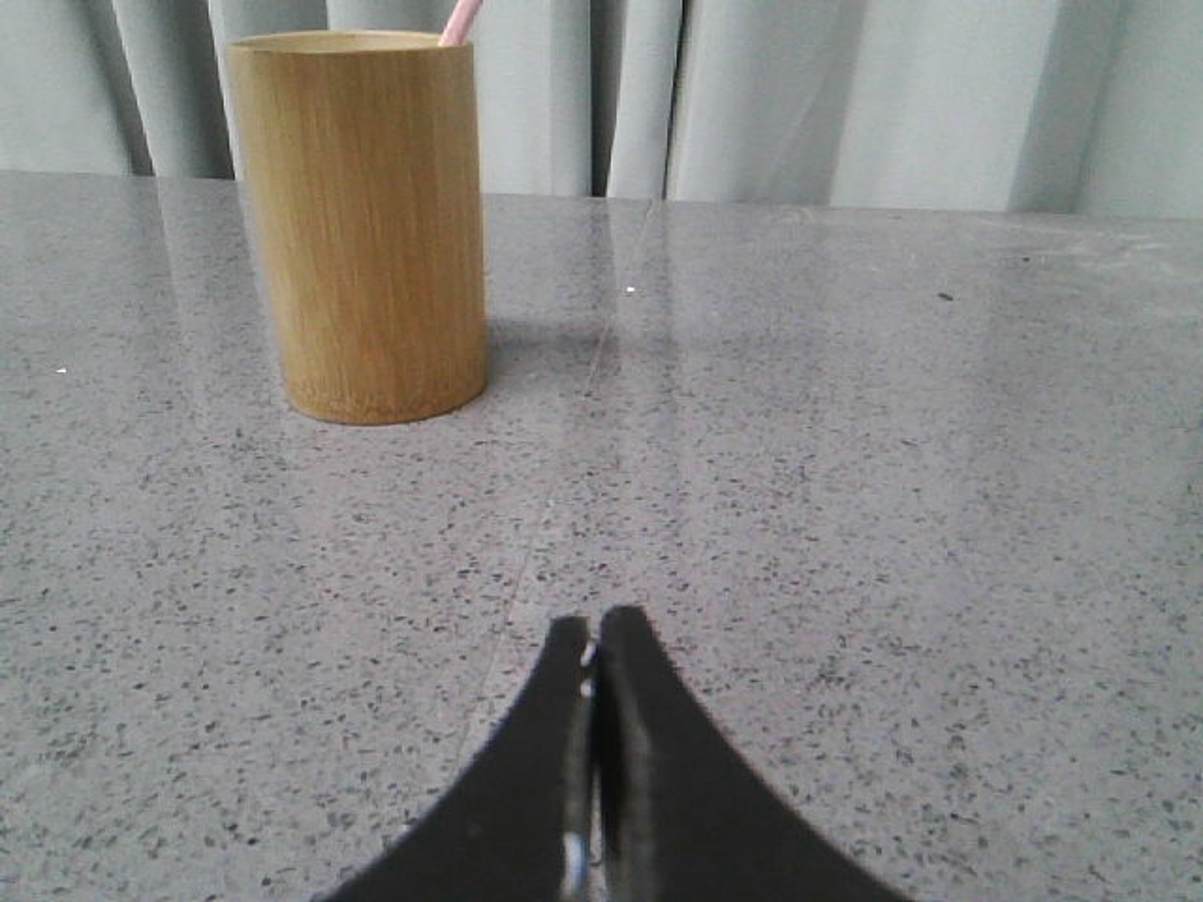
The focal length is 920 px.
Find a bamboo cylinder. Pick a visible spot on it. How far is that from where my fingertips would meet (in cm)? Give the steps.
Where the fingertips would meet: pixel (618, 683), depth ≈ 11.7 cm
Bamboo cylinder: pixel (365, 220), depth ≈ 30.5 cm
Ahead = object depth - fingertip depth = 30.5 - 11.7 = 18.8 cm
Right of the fingertips ≈ -7.8 cm
Down from the fingertips ≈ -10.0 cm
Total distance = sqrt(ahead^2 + right^2 + down^2) = sqrt(18.8^2 + (-7.8)^2 + (-10.0)^2) = 22.7 cm
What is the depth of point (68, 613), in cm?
24.5
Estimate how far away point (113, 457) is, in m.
0.318
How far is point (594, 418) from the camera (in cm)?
35.0
